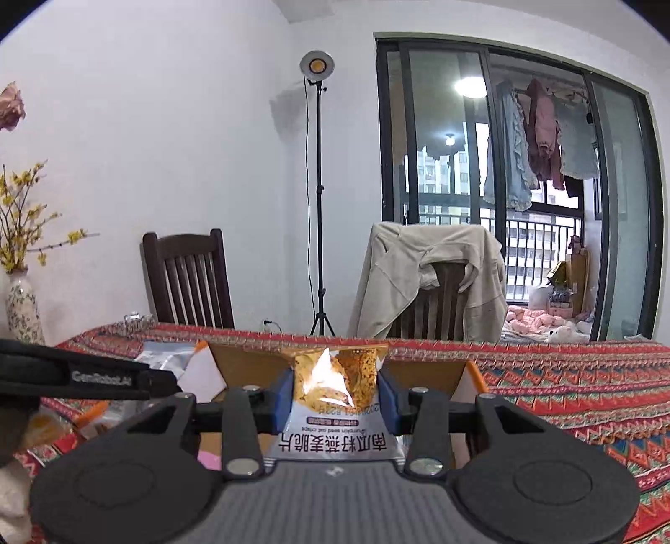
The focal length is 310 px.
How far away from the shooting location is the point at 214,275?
1123 millimetres

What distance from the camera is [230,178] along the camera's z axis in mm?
1223

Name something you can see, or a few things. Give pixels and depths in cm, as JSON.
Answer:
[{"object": "light stand", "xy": [320, 209], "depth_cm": 164.7}, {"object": "beige jacket", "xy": [431, 276], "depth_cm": 106.1}, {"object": "cardboard box", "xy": [247, 364], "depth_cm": 37.8}]

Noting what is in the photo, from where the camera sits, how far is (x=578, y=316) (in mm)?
2820

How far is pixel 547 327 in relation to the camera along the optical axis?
8.602ft

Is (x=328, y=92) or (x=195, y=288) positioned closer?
(x=195, y=288)

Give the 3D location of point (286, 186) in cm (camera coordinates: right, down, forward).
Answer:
(-29.5, -69.7, 176.1)

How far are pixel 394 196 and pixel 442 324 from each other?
3.537 feet

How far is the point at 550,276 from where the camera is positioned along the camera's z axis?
123.45 inches

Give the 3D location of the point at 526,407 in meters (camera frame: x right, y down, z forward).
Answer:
(0.240, 0.133, 0.324)

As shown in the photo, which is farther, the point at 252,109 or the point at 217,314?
the point at 252,109

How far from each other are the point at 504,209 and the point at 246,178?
1532 millimetres

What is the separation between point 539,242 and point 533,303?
0.766 meters

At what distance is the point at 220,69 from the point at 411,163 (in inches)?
48.85

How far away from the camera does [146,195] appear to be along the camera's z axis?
2.535 ft

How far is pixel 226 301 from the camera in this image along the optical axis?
115.8cm

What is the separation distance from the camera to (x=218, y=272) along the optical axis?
1131mm

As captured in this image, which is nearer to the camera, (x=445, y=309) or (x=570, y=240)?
(x=445, y=309)
